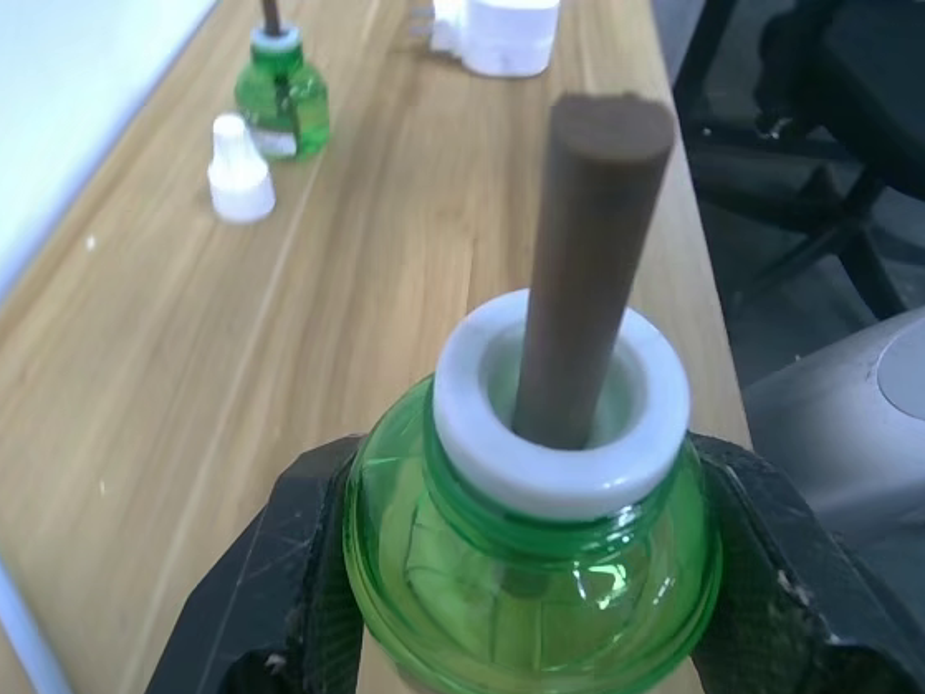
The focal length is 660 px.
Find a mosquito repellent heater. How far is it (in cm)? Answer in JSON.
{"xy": [505, 35], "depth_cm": 32.4}
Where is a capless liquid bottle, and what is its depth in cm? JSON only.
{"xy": [280, 91], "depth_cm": 25.5}
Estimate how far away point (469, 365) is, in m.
0.067
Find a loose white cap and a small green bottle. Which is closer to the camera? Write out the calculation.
Loose white cap: at (240, 164), depth ≈ 24.1 cm
Small green bottle: at (528, 562), depth ≈ 6.6 cm
Compare the depths: 6.6 < 24.1
Closer to the camera: small green bottle
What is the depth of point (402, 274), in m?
0.249
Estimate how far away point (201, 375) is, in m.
0.216
